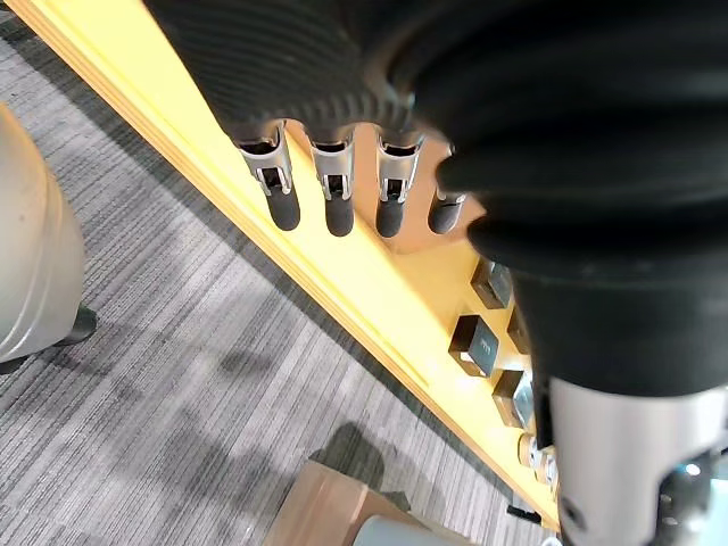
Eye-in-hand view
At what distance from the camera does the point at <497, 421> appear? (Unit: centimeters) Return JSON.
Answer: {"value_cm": 86.2}
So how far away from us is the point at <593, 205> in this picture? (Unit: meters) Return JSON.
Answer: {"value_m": 0.047}
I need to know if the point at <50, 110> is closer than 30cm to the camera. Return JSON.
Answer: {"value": false}
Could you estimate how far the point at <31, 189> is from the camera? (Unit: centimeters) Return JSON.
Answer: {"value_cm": 15.7}
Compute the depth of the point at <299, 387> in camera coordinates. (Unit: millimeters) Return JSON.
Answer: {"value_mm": 695}
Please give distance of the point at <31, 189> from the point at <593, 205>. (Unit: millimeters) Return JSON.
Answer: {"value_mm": 222}
